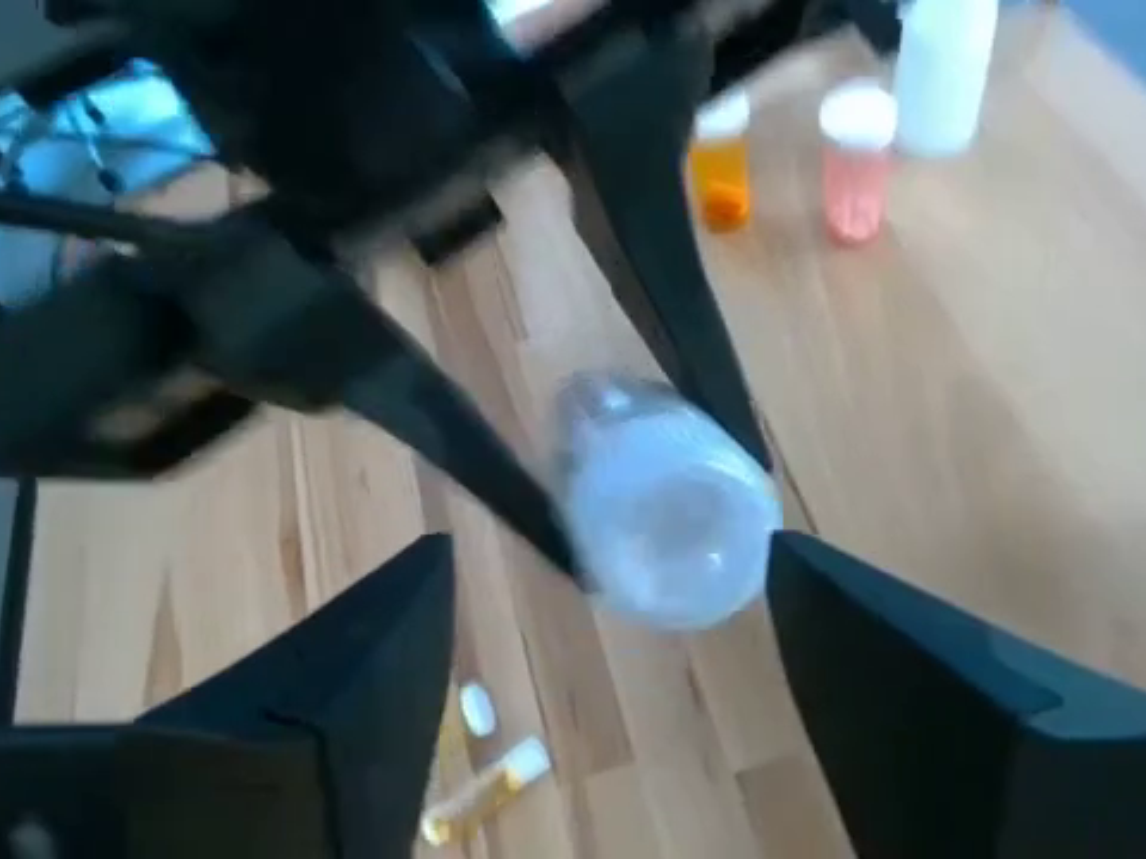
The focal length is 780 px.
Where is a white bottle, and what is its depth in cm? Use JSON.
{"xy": [946, 75], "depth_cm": 29.6}
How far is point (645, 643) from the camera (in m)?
0.418
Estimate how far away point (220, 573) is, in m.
0.518
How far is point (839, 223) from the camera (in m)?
0.318
